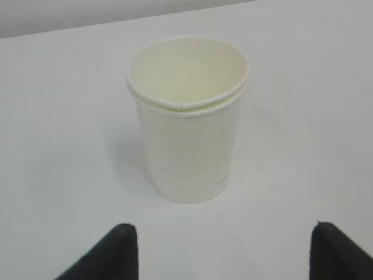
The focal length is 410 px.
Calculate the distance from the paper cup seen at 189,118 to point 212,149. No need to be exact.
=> Roughly 31mm.
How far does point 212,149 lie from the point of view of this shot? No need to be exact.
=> The camera is 236mm from point 212,149.
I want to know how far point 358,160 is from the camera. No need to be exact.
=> Its depth is about 289mm.
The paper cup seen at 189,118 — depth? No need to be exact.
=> The camera is 213mm from the paper cup seen at 189,118.
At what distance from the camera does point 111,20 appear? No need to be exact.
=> Looks like 494mm.
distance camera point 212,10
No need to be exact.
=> I'd say 490mm.
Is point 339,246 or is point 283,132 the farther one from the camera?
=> Point 283,132 is the more distant one.
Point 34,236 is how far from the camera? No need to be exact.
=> 249mm, roughly.
